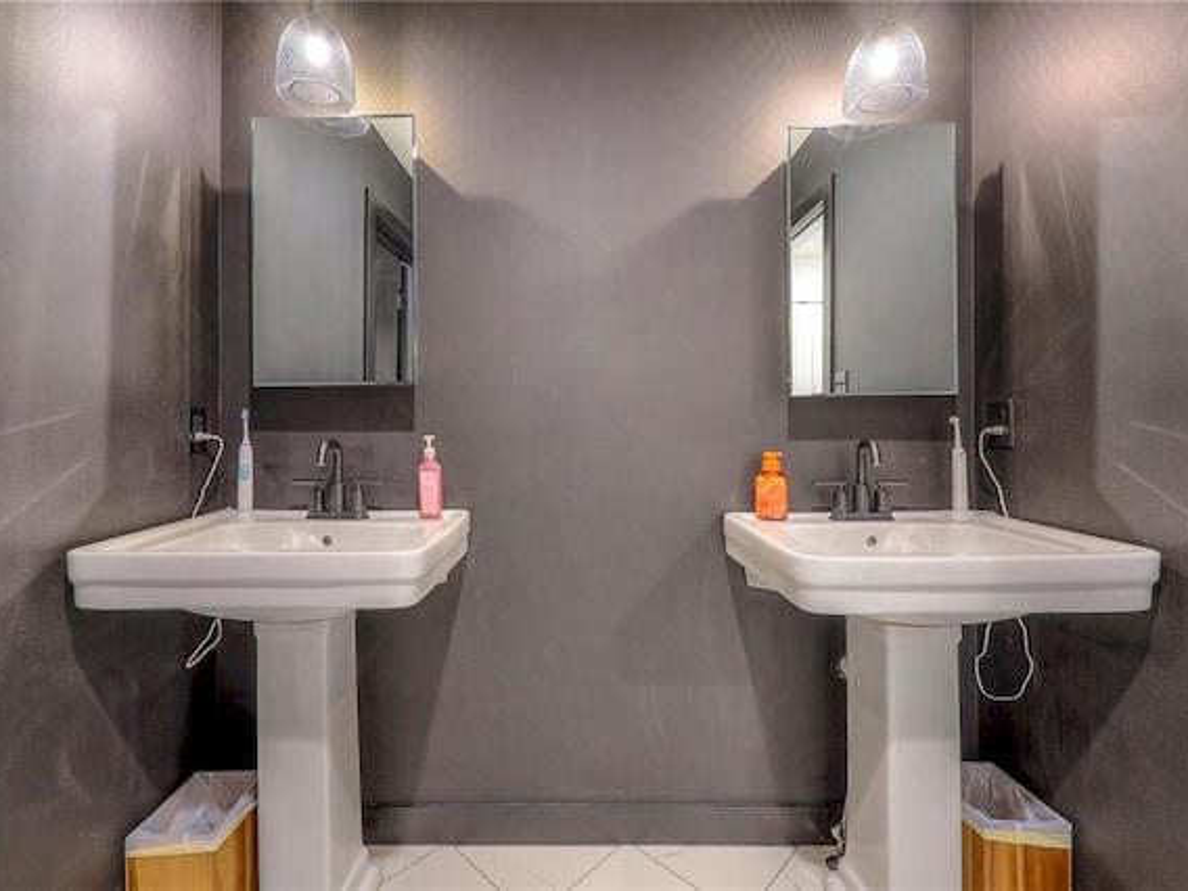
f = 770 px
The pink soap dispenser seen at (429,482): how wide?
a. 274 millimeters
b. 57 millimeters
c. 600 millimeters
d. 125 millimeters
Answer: b
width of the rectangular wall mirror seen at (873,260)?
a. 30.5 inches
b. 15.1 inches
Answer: b
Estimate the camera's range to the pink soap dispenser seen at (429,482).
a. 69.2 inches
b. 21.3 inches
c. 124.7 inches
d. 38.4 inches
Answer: a
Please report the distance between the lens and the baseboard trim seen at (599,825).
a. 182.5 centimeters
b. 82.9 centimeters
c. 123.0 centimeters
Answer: a
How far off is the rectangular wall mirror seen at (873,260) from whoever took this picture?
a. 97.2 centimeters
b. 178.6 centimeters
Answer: b
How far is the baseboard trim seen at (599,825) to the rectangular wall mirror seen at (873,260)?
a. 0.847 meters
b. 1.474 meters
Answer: b
